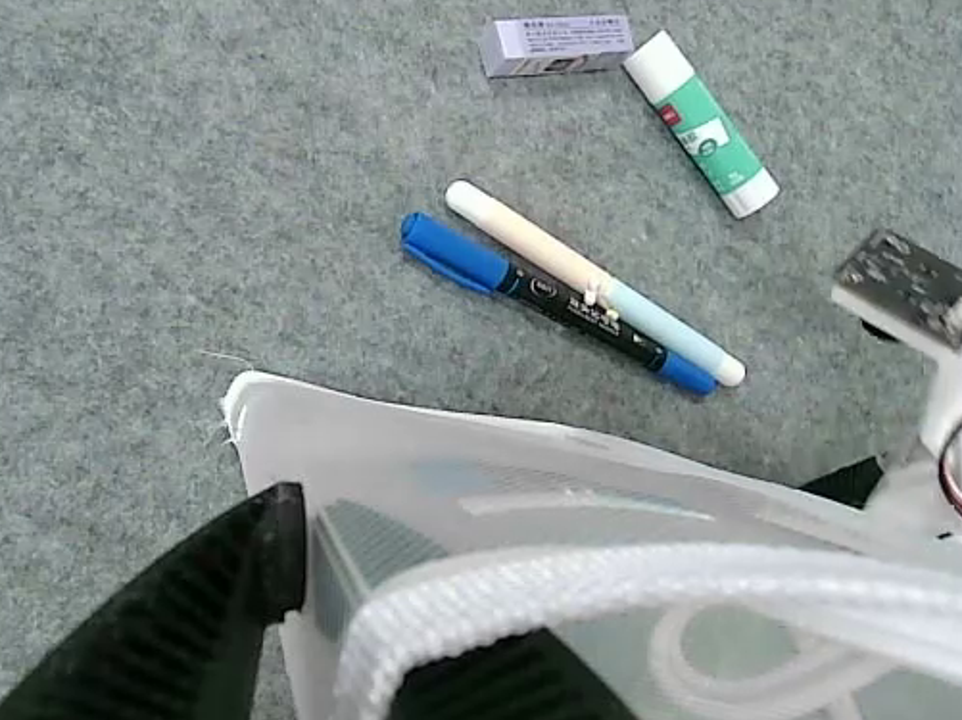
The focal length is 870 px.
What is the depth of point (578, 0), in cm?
32.0
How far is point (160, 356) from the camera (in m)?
0.263
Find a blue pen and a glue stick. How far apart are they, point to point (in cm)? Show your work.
Blue pen: pixel (477, 267), depth: about 29.4 cm
Glue stick: pixel (661, 70), depth: about 32.2 cm
Gap in the image plane: about 10.4 cm
Depth gap = 32.2 - 29.4 = 2.8 cm
Total distance = sqrt(gap in the image plane^2 + depth gap^2) = sqrt(10.4^2 + 2.8^2) = 10.8 cm
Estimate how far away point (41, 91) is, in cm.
25.7
